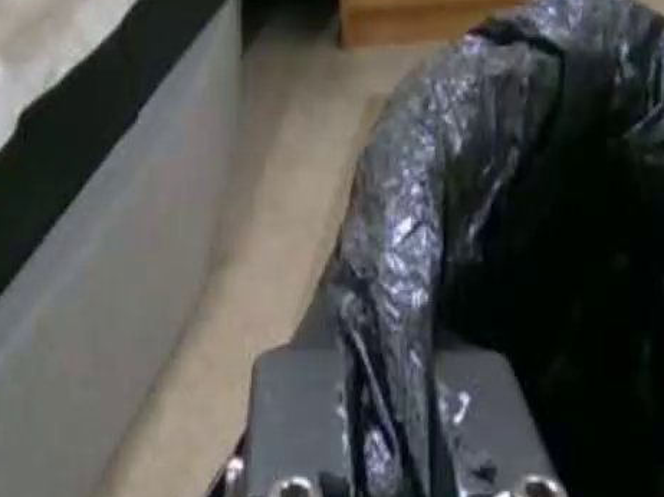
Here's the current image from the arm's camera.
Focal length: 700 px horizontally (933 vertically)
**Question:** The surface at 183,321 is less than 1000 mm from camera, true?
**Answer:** Yep

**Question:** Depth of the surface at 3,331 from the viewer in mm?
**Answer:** 533 mm

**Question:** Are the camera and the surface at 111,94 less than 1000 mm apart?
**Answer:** Yep

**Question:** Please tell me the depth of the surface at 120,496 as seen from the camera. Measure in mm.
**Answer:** 647 mm

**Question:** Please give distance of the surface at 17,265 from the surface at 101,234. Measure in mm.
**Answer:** 95 mm

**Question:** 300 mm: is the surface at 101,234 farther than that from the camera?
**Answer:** Yep

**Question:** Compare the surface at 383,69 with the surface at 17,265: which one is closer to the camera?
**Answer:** The surface at 17,265

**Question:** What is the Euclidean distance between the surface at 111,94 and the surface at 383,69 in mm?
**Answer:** 699 mm

